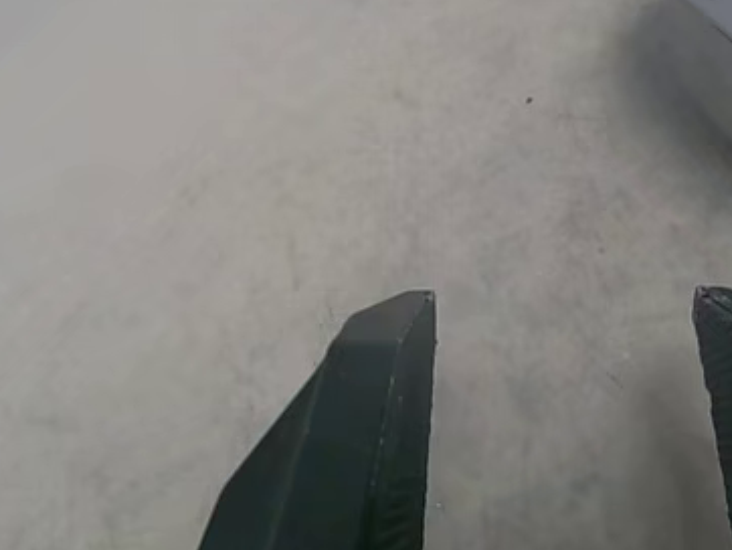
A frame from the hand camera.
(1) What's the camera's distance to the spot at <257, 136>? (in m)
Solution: 0.177 metres
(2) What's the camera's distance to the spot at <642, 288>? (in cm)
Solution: 11.6 centimetres
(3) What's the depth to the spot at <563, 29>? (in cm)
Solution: 16.2 centimetres
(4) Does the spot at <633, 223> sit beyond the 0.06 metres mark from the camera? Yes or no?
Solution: yes
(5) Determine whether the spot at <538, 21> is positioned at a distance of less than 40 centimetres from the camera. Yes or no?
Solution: yes
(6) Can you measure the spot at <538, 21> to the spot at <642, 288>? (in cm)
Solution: 7.5 centimetres
